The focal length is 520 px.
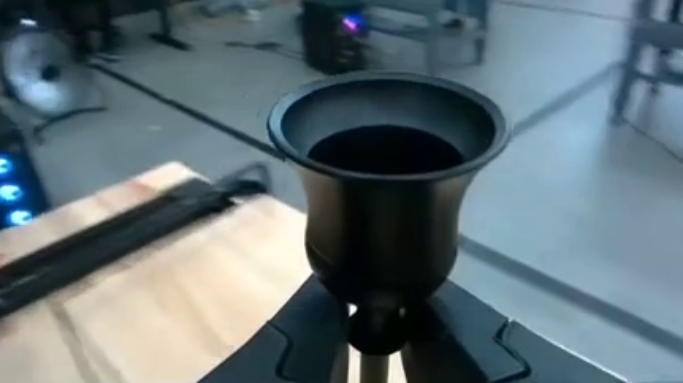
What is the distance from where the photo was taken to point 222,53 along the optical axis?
161.68 inches

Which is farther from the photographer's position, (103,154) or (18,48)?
(18,48)

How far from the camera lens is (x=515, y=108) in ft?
9.354

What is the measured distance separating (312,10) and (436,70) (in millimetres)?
943

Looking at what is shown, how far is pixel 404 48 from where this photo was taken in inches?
145.86

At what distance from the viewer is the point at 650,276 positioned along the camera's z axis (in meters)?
1.733

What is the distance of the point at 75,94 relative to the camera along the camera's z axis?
132.99 inches

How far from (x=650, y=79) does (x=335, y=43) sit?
186.3 centimetres

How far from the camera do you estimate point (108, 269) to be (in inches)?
25.03

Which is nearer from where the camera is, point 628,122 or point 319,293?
point 319,293

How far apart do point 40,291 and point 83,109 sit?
10.153 ft

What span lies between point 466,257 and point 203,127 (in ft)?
5.839

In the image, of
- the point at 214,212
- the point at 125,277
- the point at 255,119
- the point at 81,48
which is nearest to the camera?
the point at 125,277

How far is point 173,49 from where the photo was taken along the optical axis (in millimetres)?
4255

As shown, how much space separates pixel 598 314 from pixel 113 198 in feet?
4.867

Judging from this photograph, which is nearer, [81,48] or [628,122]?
[628,122]

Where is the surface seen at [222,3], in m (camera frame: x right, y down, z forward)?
(-1.108, -1.745, 4.790)

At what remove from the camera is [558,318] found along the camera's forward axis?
5.303 ft

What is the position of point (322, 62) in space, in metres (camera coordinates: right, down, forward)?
(-0.136, -0.902, 3.619)

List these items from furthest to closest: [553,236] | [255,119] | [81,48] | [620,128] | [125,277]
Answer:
[81,48]
[255,119]
[620,128]
[553,236]
[125,277]

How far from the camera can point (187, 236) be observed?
436 mm

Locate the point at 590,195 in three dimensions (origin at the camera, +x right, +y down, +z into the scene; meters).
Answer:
(1.033, 0.017, 2.153)

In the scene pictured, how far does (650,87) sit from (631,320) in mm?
1877
